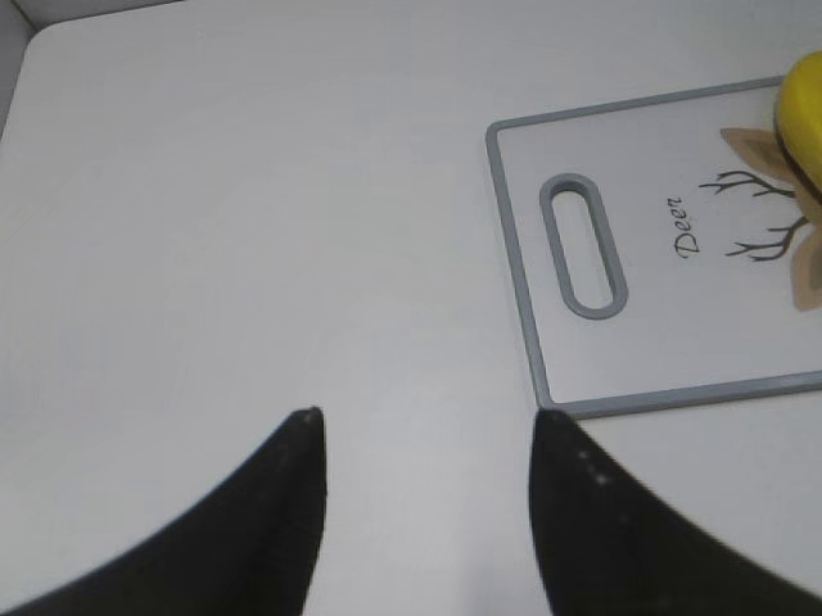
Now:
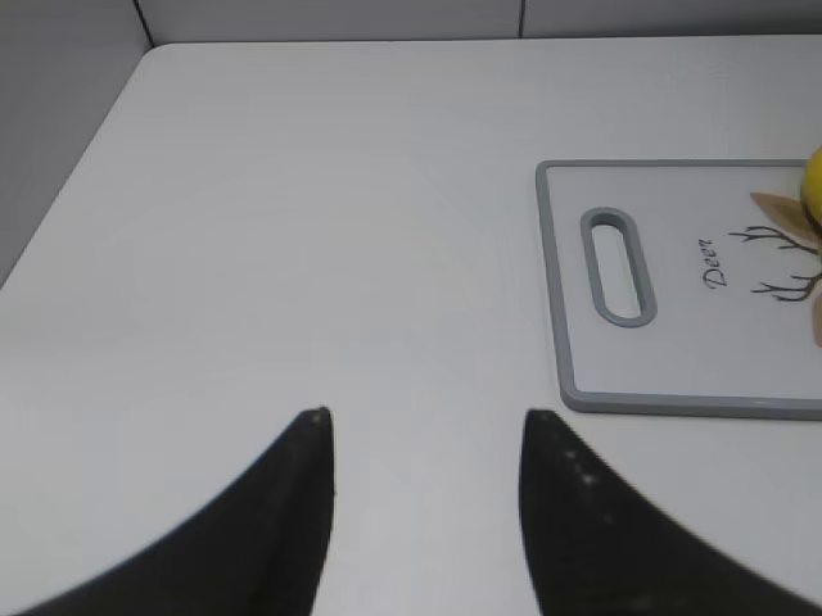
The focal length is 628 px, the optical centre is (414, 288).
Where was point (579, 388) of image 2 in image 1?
[555, 399]
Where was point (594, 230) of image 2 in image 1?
[554, 202]
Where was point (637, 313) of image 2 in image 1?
[608, 300]
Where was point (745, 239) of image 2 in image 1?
[717, 190]
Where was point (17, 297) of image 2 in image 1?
out of view
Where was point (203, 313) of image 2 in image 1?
[154, 367]
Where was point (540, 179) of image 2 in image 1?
[491, 146]
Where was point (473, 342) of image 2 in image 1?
[441, 357]
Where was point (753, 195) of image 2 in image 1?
[722, 132]
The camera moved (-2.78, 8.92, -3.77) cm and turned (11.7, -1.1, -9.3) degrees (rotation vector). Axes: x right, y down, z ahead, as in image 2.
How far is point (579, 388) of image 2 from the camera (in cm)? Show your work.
In image 1: (555, 399)
Lens distortion: small
Without the rotation = (555, 399) rotated by (-11.7, 1.1, 9.3) degrees = (545, 563)
Parallax in y = 563 − 388 = 175 px
Pixels from centre = 563 − 288 = 275 px
Depth = (focal length × move down − pixels from centre × move ahead) ÷ parallax = (628 × 8.92 − 275 × (-3.77)) ÷ 175 = (5601.76 − (-1036.75)) ÷ 175 = 6638.51 ÷ 175 = 37.9 cm
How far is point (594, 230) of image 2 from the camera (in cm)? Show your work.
In image 1: (554, 202)
Lens distortion: small
Without the rotation = (554, 202) rotated by (-11.7, 1.1, 9.3) degrees = (568, 355)
Parallax in y = 355 − 230 = 125 px
Pixels from centre = 355 − 288 = 67 px
Depth = (focal length × move down − pixels from centre × move ahead) ÷ parallax = (628 × 8.92 − 67 × (-3.77)) ÷ 125 = (5601.76 − (-252.59)) ÷ 125 = 5854.35 ÷ 125 = 46.8 cm
